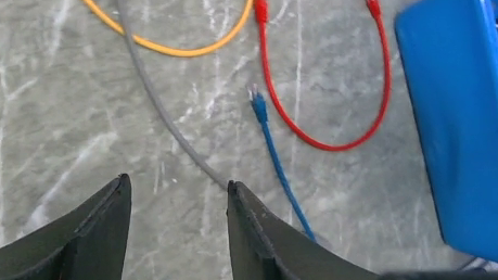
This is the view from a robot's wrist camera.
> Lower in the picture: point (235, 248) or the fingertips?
Point (235, 248)
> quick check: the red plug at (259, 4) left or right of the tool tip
Right
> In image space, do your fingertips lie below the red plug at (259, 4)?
Yes
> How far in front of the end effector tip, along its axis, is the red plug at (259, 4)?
306 mm
